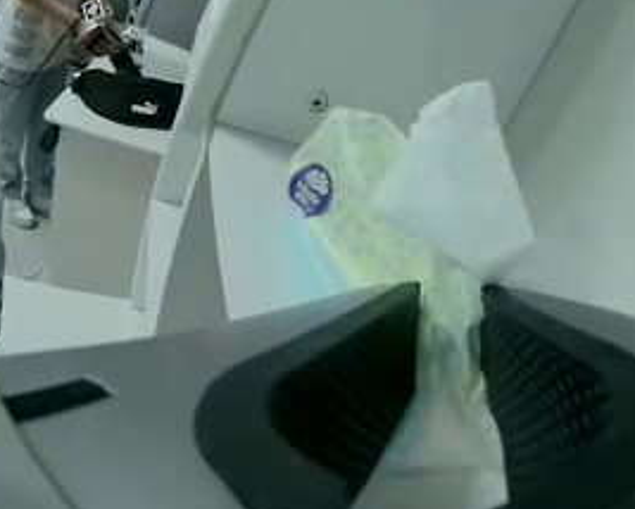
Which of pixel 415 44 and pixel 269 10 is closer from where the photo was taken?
pixel 269 10

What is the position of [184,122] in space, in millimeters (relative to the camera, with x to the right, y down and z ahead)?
(-86, -75, 220)

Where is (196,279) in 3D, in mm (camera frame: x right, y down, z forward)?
(-96, 22, 313)

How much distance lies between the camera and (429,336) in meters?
0.12

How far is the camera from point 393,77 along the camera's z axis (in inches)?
9.00

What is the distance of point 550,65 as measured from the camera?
0.799ft

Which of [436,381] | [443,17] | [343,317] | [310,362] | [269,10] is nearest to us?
[310,362]

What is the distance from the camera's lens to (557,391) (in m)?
0.07

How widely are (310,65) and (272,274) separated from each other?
0.432ft

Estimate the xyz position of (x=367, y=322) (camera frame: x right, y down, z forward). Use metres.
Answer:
(0.012, 0.017, 0.096)

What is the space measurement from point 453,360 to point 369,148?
82 mm

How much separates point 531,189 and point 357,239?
0.719 feet

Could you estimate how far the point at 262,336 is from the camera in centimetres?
9.0

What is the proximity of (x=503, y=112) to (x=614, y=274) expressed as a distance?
0.17m

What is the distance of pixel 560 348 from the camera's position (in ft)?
0.23

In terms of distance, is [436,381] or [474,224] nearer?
[474,224]

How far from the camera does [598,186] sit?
21.8 centimetres

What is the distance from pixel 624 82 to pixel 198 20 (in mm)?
2521

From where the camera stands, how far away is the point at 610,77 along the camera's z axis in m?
0.20

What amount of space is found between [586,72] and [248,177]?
278mm

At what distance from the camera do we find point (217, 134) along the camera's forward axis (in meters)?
0.22

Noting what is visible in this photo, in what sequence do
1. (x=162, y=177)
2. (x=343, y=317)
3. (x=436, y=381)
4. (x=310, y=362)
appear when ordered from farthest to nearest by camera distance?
1. (x=162, y=177)
2. (x=436, y=381)
3. (x=343, y=317)
4. (x=310, y=362)

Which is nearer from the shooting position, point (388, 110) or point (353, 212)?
point (353, 212)
